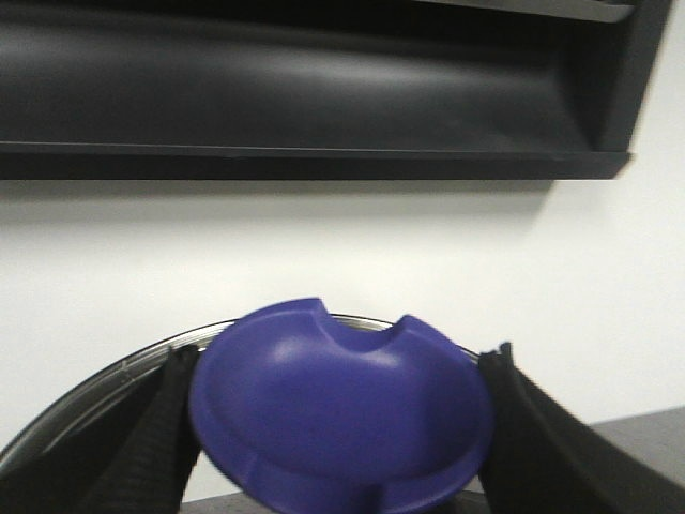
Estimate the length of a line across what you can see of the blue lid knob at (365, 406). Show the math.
True size ≈ 5.8 cm
Edge pixels: (189, 406), (490, 406)
Size in pixels = 490 - 189 = 301 px
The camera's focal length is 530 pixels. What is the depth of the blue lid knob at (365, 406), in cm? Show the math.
Depth = focal length × true size / size in pixels = 530 × 5.8 / 301 = 10.2 cm
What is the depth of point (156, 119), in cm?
32.4
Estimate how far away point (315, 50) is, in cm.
36.6
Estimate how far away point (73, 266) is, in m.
0.379
